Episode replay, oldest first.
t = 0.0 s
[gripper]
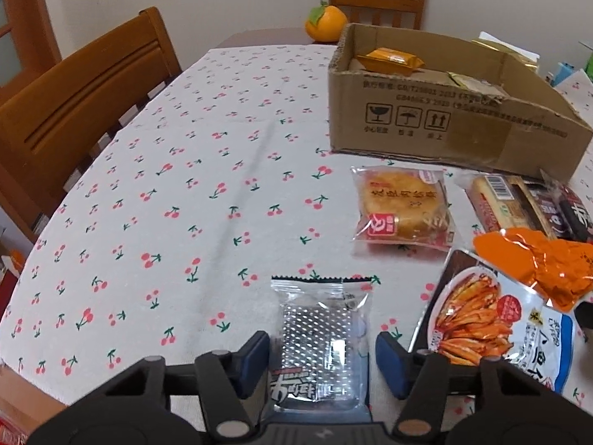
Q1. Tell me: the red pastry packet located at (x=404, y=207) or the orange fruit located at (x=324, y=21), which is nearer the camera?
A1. The red pastry packet.

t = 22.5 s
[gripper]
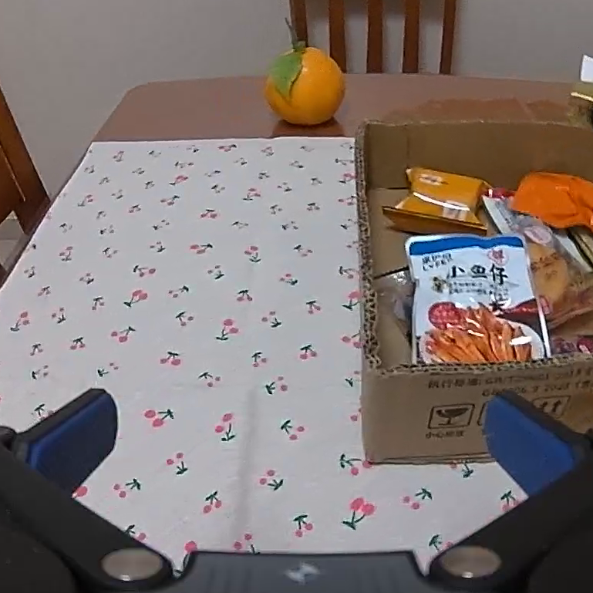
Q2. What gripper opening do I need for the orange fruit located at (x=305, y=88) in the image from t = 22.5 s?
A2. 7.8 cm.

